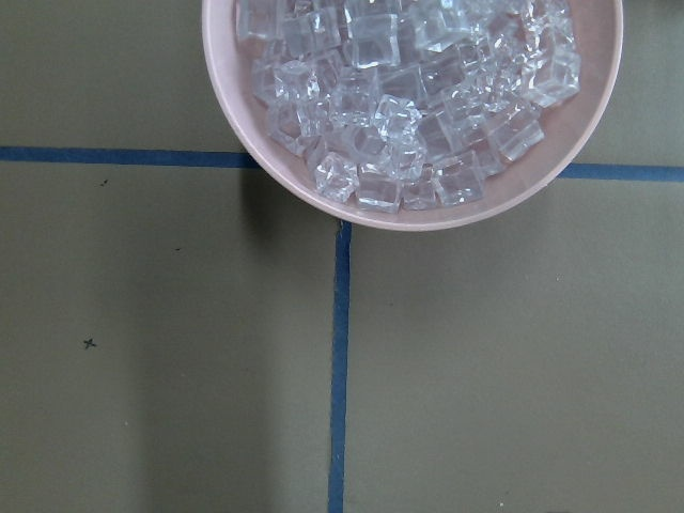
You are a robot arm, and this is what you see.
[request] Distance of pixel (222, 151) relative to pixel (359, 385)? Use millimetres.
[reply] About 183 millimetres
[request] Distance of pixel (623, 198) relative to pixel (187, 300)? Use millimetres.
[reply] About 303 millimetres
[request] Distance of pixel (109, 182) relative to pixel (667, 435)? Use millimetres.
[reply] About 417 millimetres
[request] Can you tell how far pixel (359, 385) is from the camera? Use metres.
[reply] About 0.334 metres
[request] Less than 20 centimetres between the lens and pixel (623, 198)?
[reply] No
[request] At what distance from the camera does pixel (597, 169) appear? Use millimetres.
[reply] About 335 millimetres
